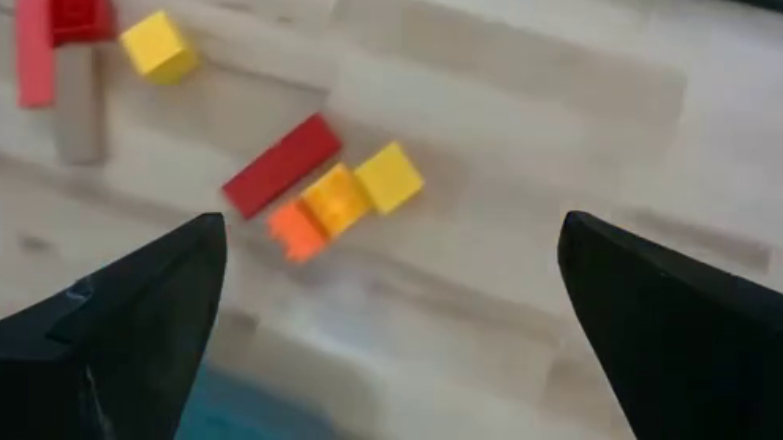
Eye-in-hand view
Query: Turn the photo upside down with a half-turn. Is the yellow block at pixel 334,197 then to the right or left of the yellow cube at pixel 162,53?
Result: Left.
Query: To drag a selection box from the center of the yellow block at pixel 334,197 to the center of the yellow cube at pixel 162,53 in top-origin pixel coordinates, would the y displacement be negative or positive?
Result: Negative.
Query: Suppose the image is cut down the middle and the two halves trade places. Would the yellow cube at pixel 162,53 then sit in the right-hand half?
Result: Yes.
